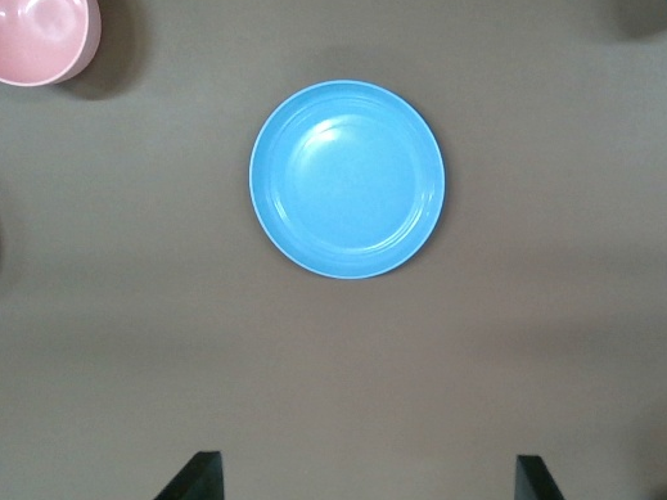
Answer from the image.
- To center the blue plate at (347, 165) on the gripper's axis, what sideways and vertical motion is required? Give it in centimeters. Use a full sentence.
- In the gripper's own frame, pointing the fingers straight at the blue plate at (347, 165) calls for a shift of 4.7 centimeters left and 14.3 centimeters up.
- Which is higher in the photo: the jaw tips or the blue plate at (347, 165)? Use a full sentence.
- The blue plate at (347, 165) is higher in the photo.
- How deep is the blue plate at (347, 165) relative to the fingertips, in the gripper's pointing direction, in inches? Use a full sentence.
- In the gripper's forward direction, the gap from the tips to the blue plate at (347, 165) measures 14.6 inches.
